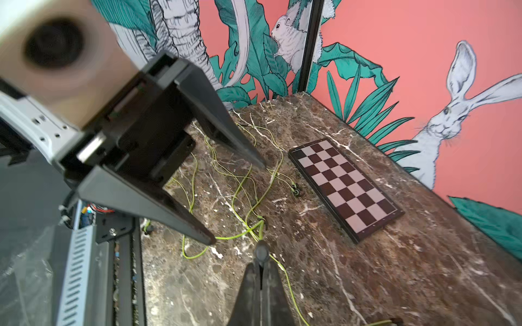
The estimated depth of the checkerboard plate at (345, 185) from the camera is 46 centimetres.
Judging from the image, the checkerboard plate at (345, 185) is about 27 centimetres long.
